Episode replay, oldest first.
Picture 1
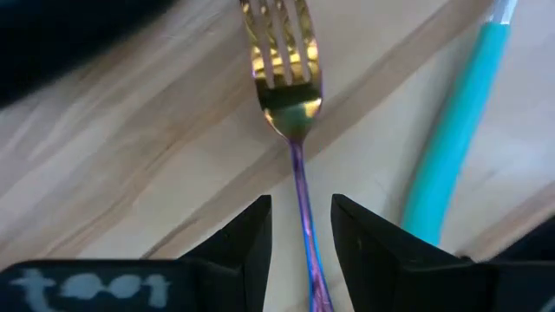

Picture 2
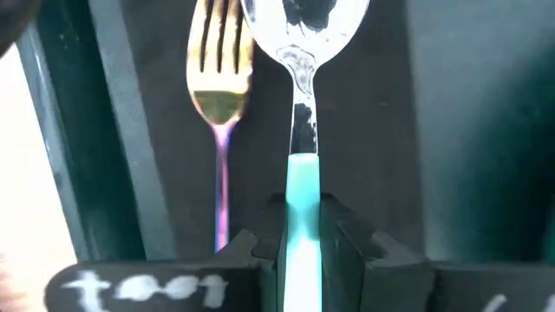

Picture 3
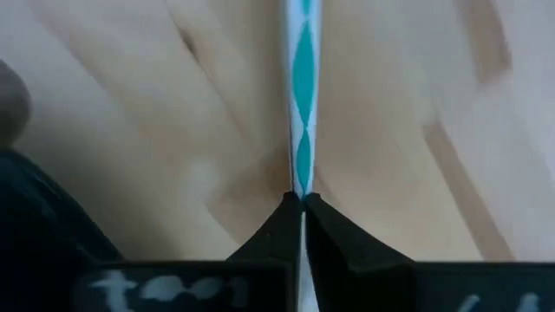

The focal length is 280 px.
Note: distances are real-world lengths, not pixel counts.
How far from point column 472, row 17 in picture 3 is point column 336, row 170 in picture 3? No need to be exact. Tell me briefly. 8 cm
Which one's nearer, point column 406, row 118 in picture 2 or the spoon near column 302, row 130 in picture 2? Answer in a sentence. The spoon near column 302, row 130 in picture 2 is closer to the camera.
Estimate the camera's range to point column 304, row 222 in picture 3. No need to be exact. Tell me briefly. Somewhere near 9 cm.
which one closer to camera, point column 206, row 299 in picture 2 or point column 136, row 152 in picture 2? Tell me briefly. Looks like point column 206, row 299 in picture 2.
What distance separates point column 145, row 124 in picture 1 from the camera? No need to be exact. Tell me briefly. Depth: 13 cm.
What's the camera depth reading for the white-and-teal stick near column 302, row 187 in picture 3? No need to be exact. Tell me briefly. Estimated at 11 cm.
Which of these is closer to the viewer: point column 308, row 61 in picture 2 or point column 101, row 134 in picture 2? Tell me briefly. Point column 308, row 61 in picture 2, I think.
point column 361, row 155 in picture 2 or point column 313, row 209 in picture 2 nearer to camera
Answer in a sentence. Point column 313, row 209 in picture 2 sits closer.
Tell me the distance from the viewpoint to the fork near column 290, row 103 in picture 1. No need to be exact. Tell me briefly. About 12 cm.
